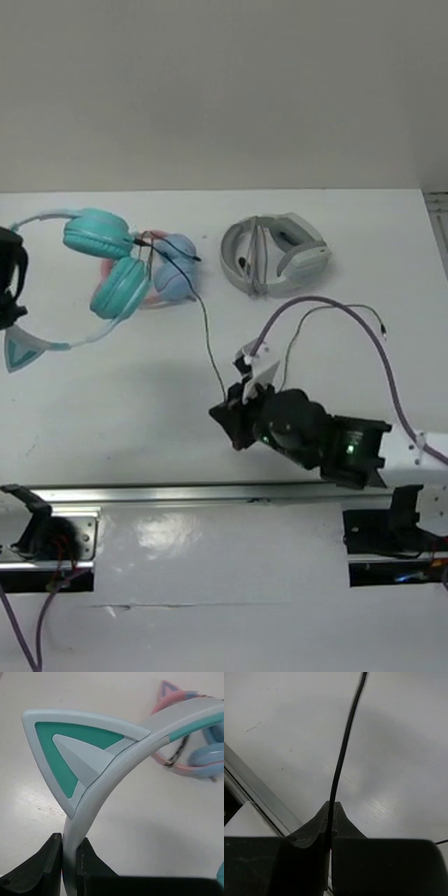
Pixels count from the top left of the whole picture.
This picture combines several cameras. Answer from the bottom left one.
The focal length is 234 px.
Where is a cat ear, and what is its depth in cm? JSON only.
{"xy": [68, 746], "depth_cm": 10.0}
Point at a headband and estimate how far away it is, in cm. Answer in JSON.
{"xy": [127, 758], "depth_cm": 10.1}
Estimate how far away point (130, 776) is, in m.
0.523
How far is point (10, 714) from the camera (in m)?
0.534
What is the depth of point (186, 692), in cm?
50.5
